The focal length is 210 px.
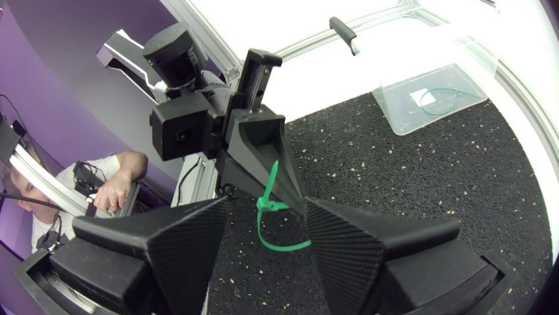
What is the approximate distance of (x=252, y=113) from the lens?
0.526 feet

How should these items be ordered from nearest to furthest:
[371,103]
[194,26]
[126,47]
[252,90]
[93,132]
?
[252,90] < [126,47] < [371,103] < [194,26] < [93,132]

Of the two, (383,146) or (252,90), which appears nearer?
(252,90)

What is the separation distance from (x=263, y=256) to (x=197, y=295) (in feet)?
0.823

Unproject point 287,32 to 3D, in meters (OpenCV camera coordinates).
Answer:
(0.033, -0.447, 0.636)

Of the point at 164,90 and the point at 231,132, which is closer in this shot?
the point at 231,132

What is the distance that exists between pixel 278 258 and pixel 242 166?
0.195 meters

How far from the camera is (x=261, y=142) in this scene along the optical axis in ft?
0.577

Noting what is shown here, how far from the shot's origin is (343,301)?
0.071m

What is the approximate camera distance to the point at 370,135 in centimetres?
32.8

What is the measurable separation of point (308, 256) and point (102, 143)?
1.505 metres

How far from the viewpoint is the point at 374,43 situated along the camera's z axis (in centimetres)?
49.3

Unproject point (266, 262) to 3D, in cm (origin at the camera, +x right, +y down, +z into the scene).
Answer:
(-1.9, 16.5, 29.2)

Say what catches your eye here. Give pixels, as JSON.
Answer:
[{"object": "tie", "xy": [278, 247]}]

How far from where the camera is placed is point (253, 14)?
582mm

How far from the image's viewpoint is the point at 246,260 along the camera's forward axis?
310mm

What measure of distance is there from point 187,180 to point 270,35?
57.3 cm

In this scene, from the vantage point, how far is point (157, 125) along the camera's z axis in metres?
0.145
